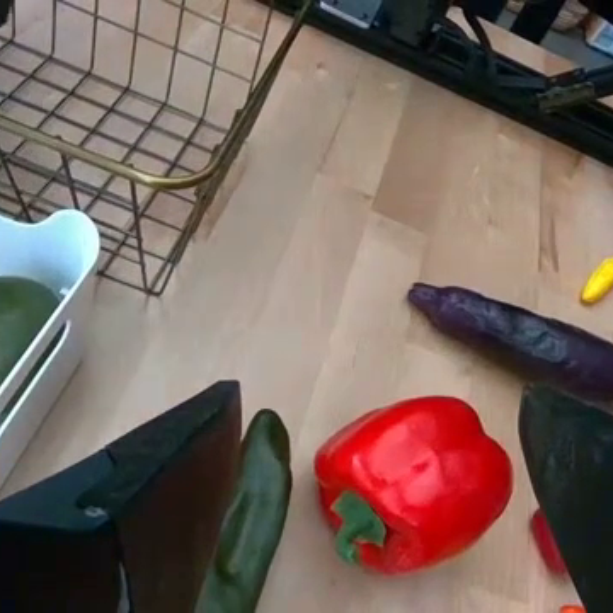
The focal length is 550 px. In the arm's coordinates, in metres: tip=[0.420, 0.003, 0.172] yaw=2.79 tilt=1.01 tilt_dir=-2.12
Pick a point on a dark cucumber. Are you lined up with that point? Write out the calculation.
Dark cucumber: pixel (251, 501)
Where the gripper would land if lowered straight down: (250, 562)
Gap right in the image ≈ -0.002 m
Gap up in the image ≈ 0.026 m
Image right, in the arm's axes = (cos(yaw), sin(yaw)) = (cos(2.79), sin(2.79)) = (-0.939, 0.344)
Image up, in the arm's axes = (-sin(yaw), cos(yaw)) = (-0.344, -0.939)
Move = gap right × image right + gap up × image up = -0.002 × (-0.939, 0.344) + 0.026 × (-0.344, -0.939) = (-0.007, -0.025) m
New position = tip + move = (0.420, 0.003) + (-0.007, -0.025) = (0.413, -0.022) m
Distance to move = √((-0.007)² + (-0.025)²) = 0.026 m
Lined up (within 0.02 m)? 0.026 ≥ 0.02, so no
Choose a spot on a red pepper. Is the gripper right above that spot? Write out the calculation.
Red pepper: pixel (418, 477)
Where the gripper would land if lowered straight down: (250, 562)
Gap right in the image ≈ 0.063 m
Gap up in the image ≈ 0.032 m
Image right, in the arm's axes = (cos(yaw), sin(yaw)) = (cos(2.79), sin(2.79)) = (-0.939, 0.344)
Image up, in the arm's axes = (-sin(yaw), cos(yaw)) = (-0.344, -0.939)
Move = gap right × image right + gap up × image up = 0.063 × (-0.939, 0.344) + 0.032 × (-0.344, -0.939) = (-0.070, -0.008) m
New position = tip + move = (0.420, 0.003) + (-0.070, -0.008) = (0.350, -0.005) m
Distance to move = √((-0.070)² + (-0.008)²) = 0.070 m
Lined up (within 0.02 m)? 0.070 ≥ 0.02, so no
